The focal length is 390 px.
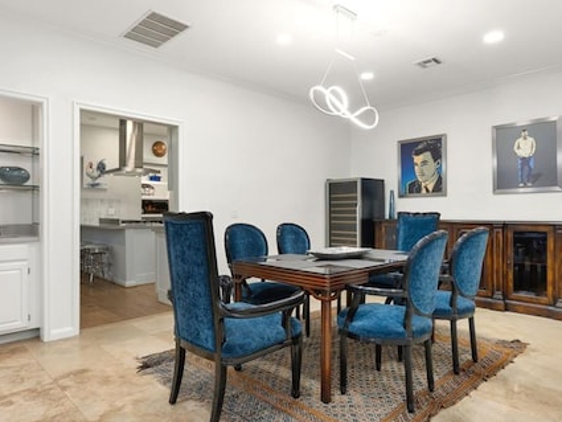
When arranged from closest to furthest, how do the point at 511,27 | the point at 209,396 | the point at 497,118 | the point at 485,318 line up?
the point at 209,396
the point at 511,27
the point at 485,318
the point at 497,118

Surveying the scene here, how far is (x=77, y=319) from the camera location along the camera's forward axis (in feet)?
11.4

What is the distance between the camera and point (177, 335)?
7.41 feet

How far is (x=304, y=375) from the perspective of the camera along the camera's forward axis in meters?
2.72

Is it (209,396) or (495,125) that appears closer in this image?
(209,396)

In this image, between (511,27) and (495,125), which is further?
(495,125)

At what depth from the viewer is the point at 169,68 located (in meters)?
4.19

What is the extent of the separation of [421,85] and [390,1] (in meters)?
2.31

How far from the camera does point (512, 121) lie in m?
5.01

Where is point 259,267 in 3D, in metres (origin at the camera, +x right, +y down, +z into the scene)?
(-0.15, 0.39, 2.72)

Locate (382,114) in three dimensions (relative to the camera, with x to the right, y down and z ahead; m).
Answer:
(1.54, -1.48, 6.22)

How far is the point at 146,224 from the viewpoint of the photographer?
613 centimetres

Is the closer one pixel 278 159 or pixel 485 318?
pixel 485 318

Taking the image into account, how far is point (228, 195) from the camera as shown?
15.7 feet

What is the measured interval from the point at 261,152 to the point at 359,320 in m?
3.19

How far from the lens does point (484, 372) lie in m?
2.82

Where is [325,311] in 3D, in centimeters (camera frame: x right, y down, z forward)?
(25, 58, 230)

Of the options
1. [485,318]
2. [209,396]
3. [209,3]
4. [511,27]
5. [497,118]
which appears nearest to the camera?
[209,396]

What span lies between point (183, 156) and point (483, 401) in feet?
11.2

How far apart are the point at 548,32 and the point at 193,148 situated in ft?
11.6

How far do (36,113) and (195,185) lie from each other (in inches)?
68.9

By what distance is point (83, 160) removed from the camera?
23.1 ft

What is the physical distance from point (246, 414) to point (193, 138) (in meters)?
3.09
